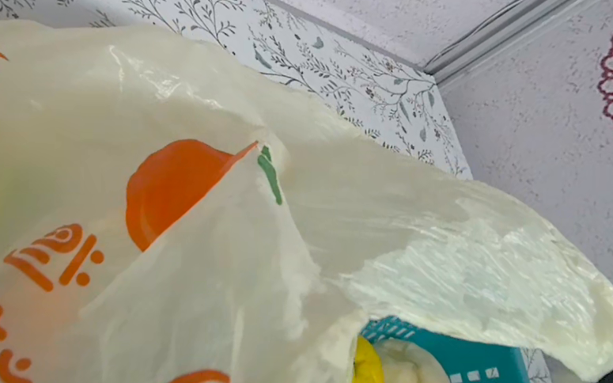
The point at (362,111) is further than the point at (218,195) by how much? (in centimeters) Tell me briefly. Looks like 48.4cm.
